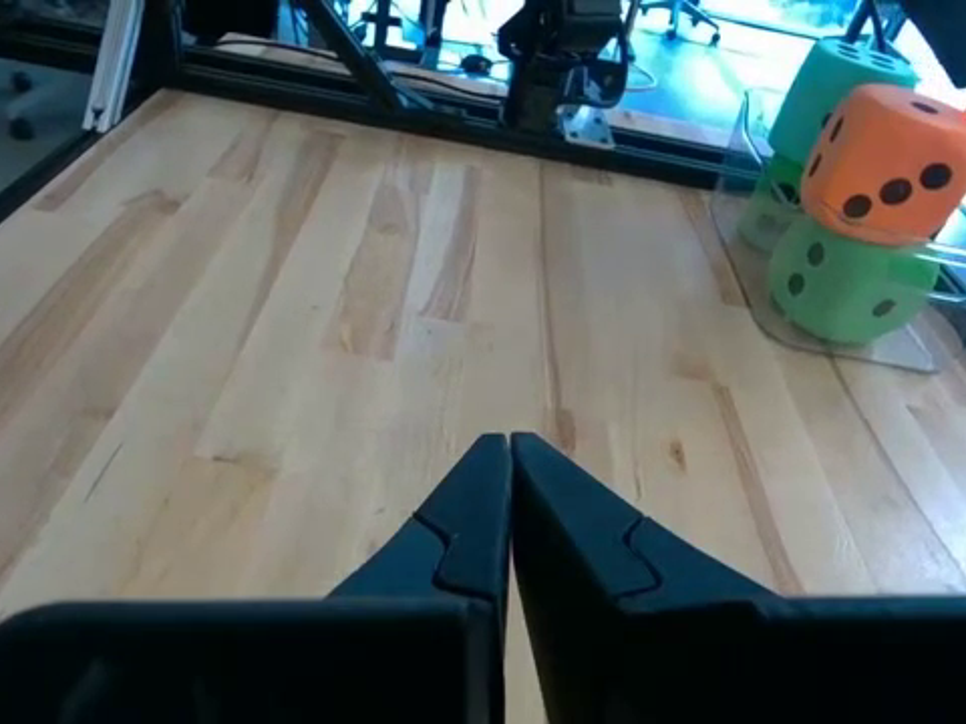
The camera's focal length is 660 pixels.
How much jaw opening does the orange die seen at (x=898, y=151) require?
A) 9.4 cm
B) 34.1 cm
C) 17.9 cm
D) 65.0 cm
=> A
